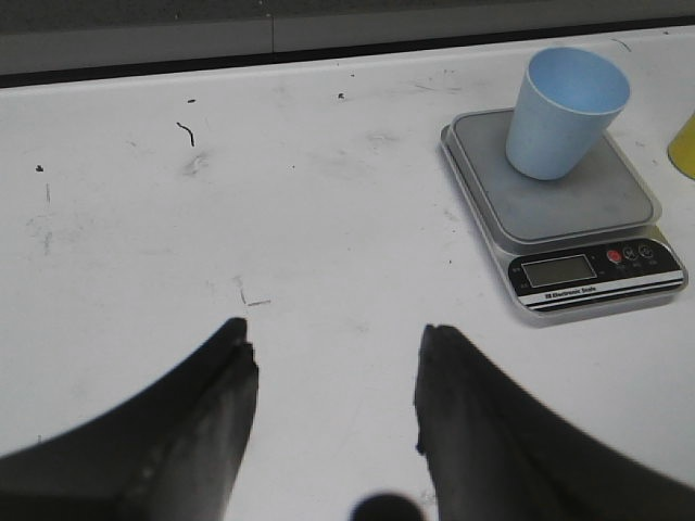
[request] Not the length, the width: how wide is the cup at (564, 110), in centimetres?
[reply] Best guess: 6.4 cm.
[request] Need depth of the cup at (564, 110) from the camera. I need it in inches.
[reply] 14.5 in.
